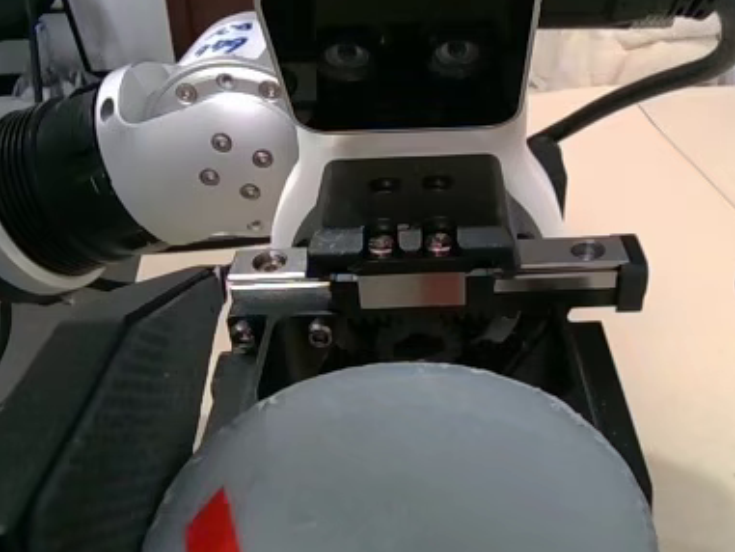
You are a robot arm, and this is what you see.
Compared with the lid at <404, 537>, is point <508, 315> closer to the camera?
No
